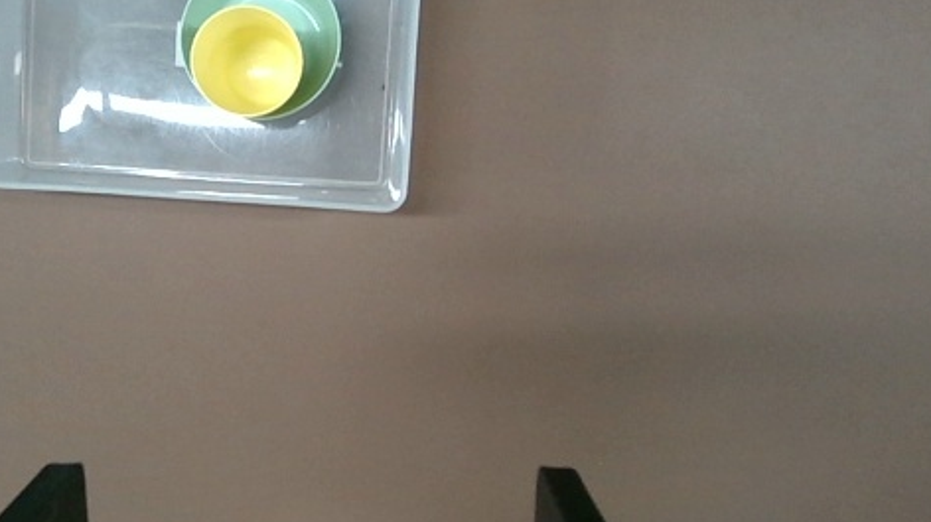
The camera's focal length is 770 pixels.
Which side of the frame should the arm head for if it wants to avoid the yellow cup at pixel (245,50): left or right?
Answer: right
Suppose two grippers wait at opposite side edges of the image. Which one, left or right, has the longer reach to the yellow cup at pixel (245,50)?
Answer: right
